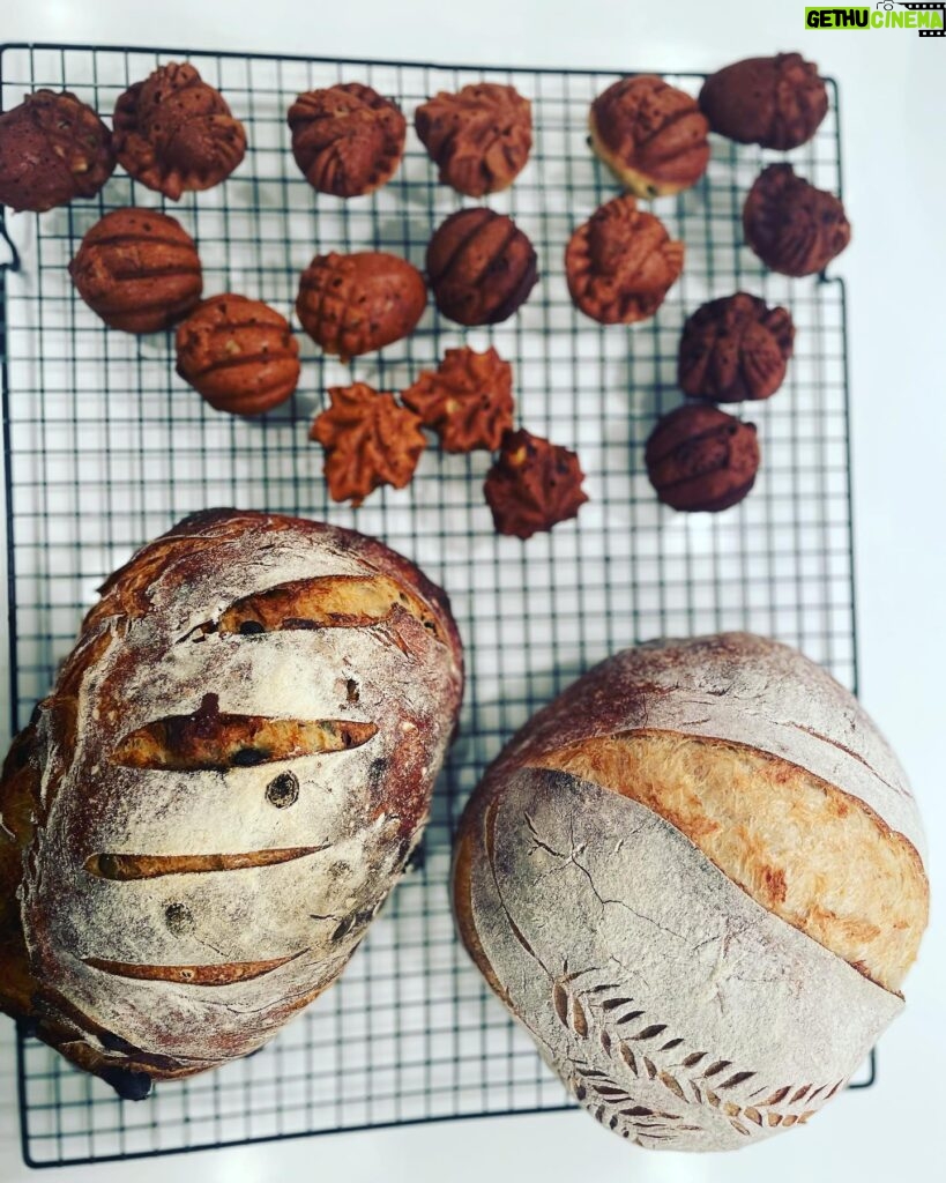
[request] Give the depth of the brown muffin at pixel (177, 132) relative to the camera. Answer in a sentence.
[reply] In camera coordinates, the brown muffin at pixel (177, 132) has a depth of 59.7 cm.
[request] does point (669, 916) sit further than 30 cm away from the lens
[reply] Yes
[request] So how far away from us is the oval sourdough loaf at pixel (695, 888) in this picture? Answer in a sentence.
[reply] Looking through the camera, the oval sourdough loaf at pixel (695, 888) is about 52.8 cm away.
[request] Report the depth value at point (876, 385). Answer in a sentence.
[reply] From the look of it, point (876, 385) is 69.8 cm from the camera.
[request] quick q: point (664, 855) farther from cam than point (771, 614)?
[reply] No
[request] Can you estimate how far the brown muffin at pixel (177, 132) is from the oval sourdough loaf at pixel (695, 888)? Answer in a sentence.
[reply] Measured in 3D, the distance from the oval sourdough loaf at pixel (695, 888) to the brown muffin at pixel (177, 132) is 39.8 cm.
[request] How far off is point (664, 855) from point (771, 614)? Answer in a sentence.
[reply] Going straight from point (771, 614) to point (664, 855) covers 19.3 cm.
